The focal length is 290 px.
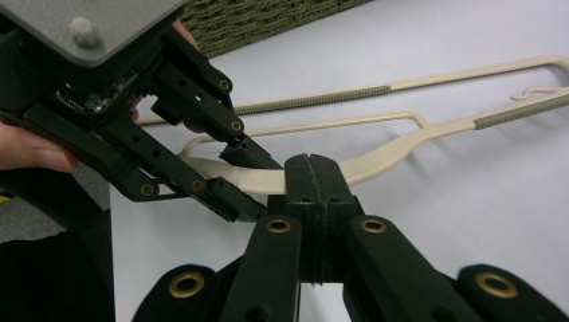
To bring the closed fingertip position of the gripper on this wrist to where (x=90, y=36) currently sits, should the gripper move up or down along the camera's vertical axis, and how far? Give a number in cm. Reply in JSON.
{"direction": "up", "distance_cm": 4.2}

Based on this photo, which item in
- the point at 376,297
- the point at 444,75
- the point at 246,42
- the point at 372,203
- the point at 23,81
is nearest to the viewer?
the point at 376,297

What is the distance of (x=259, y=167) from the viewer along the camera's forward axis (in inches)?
6.41

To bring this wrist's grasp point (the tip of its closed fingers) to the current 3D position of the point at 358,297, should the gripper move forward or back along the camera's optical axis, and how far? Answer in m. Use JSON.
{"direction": "back", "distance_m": 0.043}

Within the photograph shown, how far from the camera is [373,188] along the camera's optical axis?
187mm

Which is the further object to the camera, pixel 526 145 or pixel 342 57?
pixel 342 57

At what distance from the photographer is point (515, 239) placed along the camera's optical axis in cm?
16.0

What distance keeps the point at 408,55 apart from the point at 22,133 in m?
0.266

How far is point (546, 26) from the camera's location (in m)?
0.249

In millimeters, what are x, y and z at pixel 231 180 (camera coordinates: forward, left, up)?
(150, 27, -10)

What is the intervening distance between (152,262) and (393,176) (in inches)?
6.45

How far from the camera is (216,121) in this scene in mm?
152

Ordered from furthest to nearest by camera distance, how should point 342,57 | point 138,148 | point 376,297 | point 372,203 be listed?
point 342,57 → point 372,203 → point 138,148 → point 376,297

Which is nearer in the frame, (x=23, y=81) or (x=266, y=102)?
(x=23, y=81)

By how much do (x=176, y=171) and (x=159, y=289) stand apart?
87 mm

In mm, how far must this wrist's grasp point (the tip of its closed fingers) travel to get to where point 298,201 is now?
36

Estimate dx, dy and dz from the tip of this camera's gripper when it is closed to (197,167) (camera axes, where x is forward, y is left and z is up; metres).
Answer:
(0.052, 0.057, 0.003)

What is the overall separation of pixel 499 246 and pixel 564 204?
0.157 ft

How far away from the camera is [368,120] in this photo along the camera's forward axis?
0.714 ft

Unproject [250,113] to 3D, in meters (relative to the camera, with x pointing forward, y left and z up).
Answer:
(0.241, 0.028, 0.039)

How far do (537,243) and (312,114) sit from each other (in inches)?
6.30

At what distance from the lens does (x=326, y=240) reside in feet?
0.253

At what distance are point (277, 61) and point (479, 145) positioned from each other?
180 millimetres

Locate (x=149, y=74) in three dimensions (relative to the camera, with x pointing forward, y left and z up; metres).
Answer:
(0.139, 0.064, 0.041)

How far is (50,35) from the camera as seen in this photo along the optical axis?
78 mm

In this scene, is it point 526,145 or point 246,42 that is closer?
point 526,145

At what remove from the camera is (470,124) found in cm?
17.6
